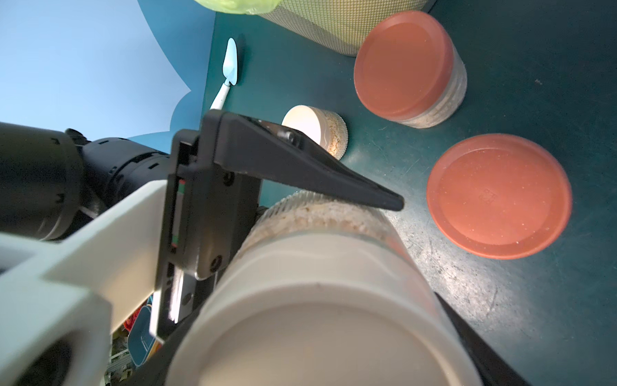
- Find the distance between the surface at x=336, y=9 and the camera.
- 214 mm
- how far is the surface at x=473, y=165 from the surface at x=277, y=87 in real life
- 383 mm
- The surface at x=121, y=89 farther than the surface at x=82, y=14 by?
- 106 mm
- Which has more distance from the camera: the surface at x=182, y=383 or the surface at x=158, y=252?
- the surface at x=158, y=252
- If you measured straight from the surface at x=121, y=89 to the surface at x=82, y=14 with a ruler, what would you get?
- 149 mm
- Which of the surface at x=473, y=165 or the surface at x=277, y=87 is the shorter distance from the camera?
- the surface at x=473, y=165
- How far apart are the surface at x=336, y=9 and the surface at x=182, y=383 in real space, point to point?
- 266 mm
